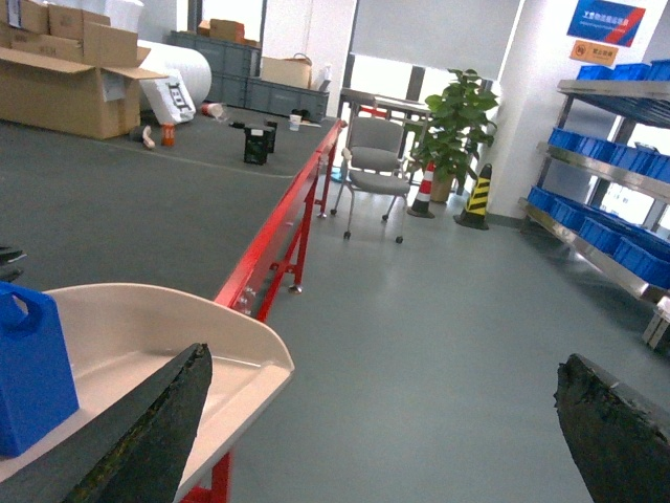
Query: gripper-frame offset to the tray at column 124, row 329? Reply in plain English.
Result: The TCP reaches the tray at column 124, row 329 after a tool-frame translation of 18.6 cm to the left, 14.4 cm down and 18.0 cm forward.
